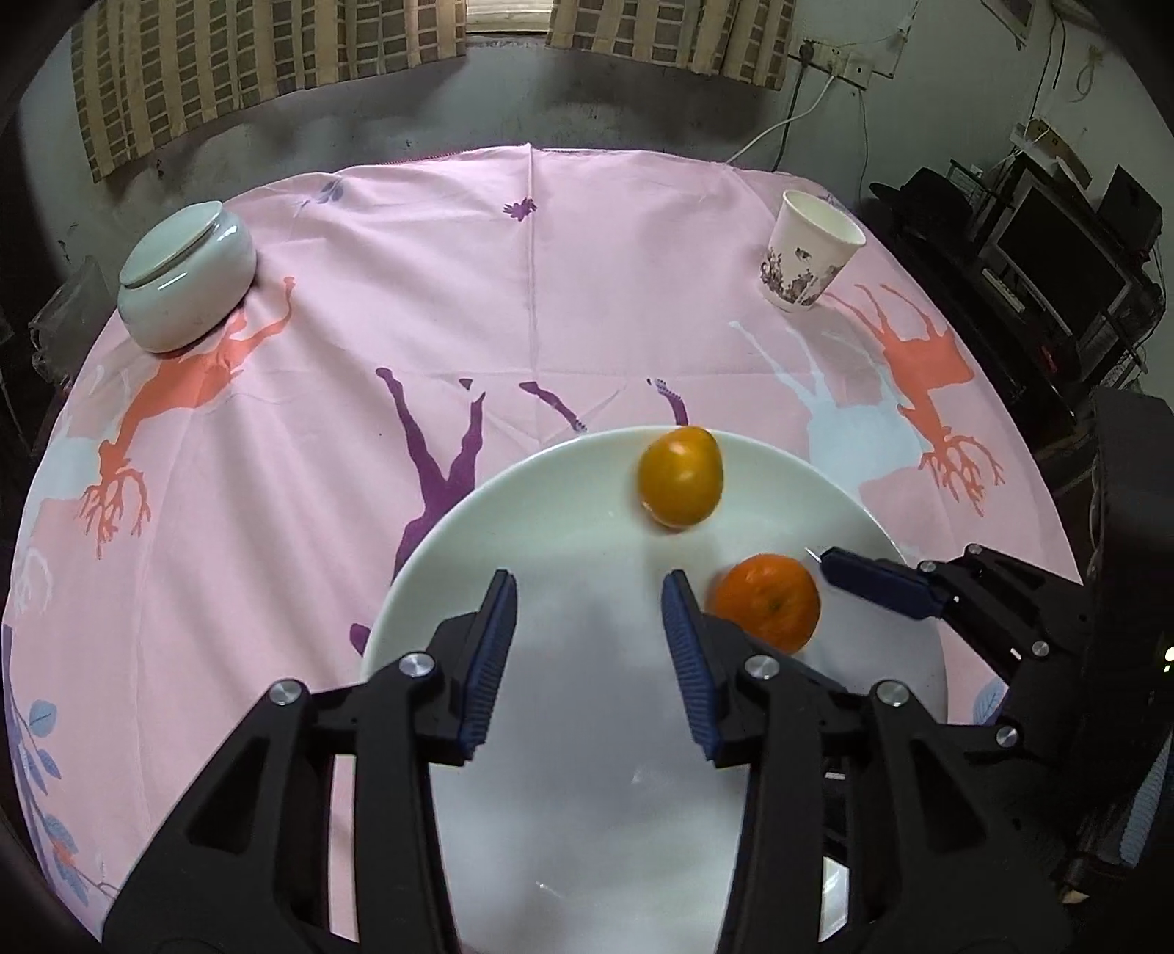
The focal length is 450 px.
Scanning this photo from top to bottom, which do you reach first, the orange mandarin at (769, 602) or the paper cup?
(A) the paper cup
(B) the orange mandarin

A

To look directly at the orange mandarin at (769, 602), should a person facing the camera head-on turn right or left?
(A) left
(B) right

A

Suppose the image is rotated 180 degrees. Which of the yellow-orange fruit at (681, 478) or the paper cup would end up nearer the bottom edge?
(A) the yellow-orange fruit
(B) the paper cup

B

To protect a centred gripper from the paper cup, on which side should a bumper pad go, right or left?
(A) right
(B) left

A

